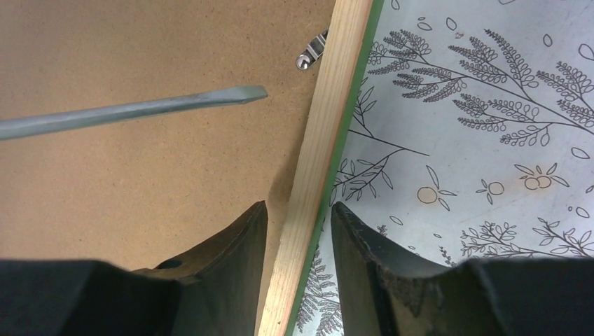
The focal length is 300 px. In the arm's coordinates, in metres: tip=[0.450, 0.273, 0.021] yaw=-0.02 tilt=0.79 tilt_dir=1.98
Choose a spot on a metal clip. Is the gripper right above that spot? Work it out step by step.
Metal clip: at (310, 55)
Spot straight below the gripper: (298, 208)
Gap right in the picture ≈ 0.007 m
Gap up in the picture ≈ 0.071 m
Picture right, in the arm's axes = (cos(yaw), sin(yaw)) = (cos(-0.02), sin(-0.02)) = (1.000, -0.020)
Picture up, in the arm's axes = (-sin(yaw), cos(yaw)) = (0.020, 1.000)
Move = gap right * picture right + gap up * picture up = 0.007 * (1.000, -0.020) + 0.071 * (0.020, 1.000) = (0.008, 0.071) m
Goal = tip + move = (0.450, 0.273) + (0.008, 0.071) = (0.458, 0.344) m
Distance to move = sqrt(0.008^2 + 0.071^2) = 0.071 m
Lined up (within 0.02 m)? 0.071 >= 0.02, so no
